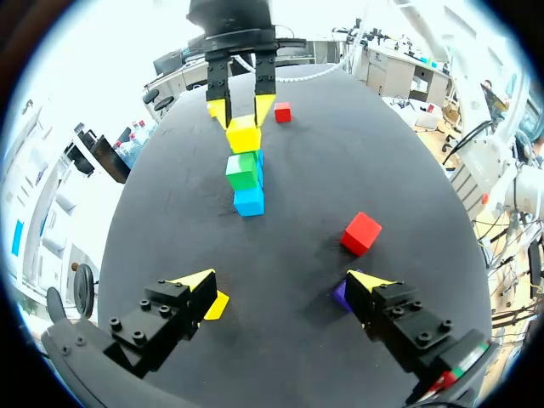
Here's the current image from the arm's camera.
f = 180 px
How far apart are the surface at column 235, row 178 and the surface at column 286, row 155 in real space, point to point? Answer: ~114 millimetres
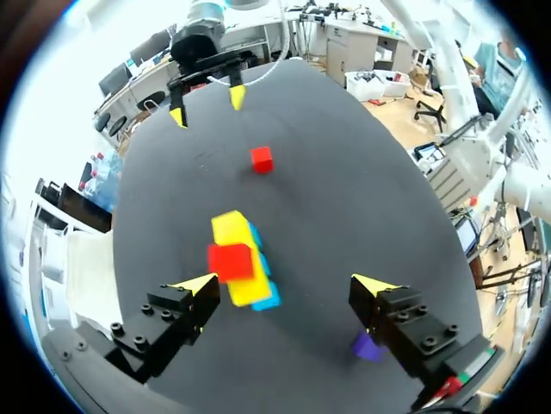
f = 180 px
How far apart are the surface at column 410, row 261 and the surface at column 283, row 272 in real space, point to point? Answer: ~195 millimetres
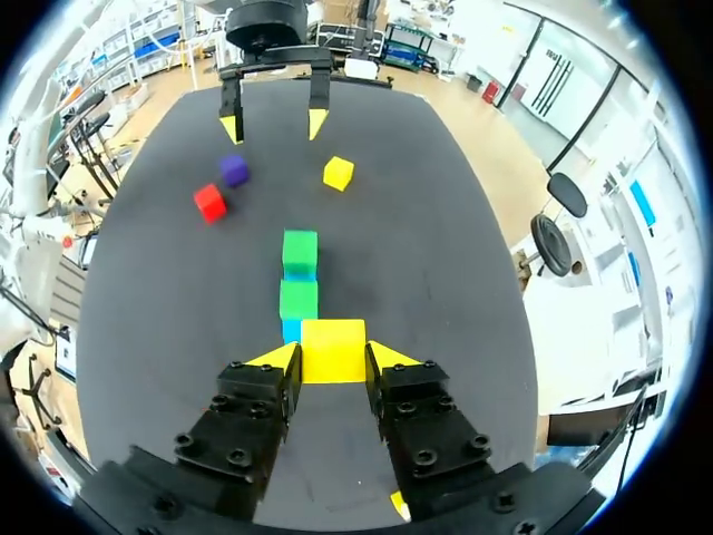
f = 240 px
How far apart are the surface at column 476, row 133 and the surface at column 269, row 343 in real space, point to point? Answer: ~2914 millimetres
